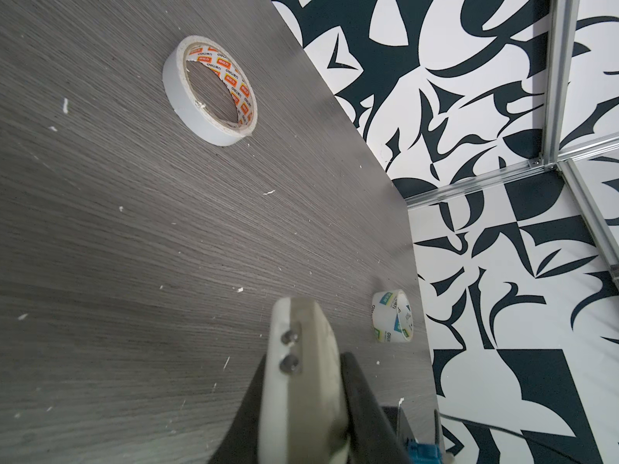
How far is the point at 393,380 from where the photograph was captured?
1.621 ft

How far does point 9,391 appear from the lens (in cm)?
12.3

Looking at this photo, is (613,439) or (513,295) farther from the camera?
(513,295)

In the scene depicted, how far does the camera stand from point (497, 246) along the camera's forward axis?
2.618 feet

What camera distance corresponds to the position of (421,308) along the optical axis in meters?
0.78

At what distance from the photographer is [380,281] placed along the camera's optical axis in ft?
1.82

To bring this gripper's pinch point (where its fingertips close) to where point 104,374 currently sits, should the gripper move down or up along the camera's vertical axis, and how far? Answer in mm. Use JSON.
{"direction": "down", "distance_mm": 30}

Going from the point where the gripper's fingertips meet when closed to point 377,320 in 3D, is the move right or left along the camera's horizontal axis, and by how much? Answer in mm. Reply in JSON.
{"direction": "right", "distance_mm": 123}

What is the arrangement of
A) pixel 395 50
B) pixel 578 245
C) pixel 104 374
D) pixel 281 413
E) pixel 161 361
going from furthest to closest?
pixel 578 245 > pixel 395 50 > pixel 161 361 > pixel 104 374 > pixel 281 413

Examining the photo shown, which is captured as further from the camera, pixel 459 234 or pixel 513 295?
pixel 459 234

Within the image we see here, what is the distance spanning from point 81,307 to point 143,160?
0.10 meters

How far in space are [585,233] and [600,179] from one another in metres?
0.16

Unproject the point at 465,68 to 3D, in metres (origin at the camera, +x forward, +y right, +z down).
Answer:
(0.559, 0.342, -0.335)

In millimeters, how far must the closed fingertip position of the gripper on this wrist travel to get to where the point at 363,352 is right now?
363

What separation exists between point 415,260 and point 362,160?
45.0cm

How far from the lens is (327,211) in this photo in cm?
42.7

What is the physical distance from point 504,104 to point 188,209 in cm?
77.4

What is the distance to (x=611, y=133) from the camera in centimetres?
70.2

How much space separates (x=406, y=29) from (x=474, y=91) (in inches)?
9.45

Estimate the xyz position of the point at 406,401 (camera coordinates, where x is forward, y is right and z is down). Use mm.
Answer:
(524, 191, 312)

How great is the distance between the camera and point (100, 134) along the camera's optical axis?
175 mm

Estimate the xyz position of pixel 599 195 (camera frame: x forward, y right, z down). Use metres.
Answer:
(0.701, 0.779, -0.092)

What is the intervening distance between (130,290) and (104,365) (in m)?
0.04

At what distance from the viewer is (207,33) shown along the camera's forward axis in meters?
0.28

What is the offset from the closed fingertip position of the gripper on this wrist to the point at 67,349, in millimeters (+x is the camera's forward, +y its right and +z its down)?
(46, -130, 12)

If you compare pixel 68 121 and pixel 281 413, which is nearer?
pixel 281 413

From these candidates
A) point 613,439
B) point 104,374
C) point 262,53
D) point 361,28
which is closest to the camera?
point 104,374
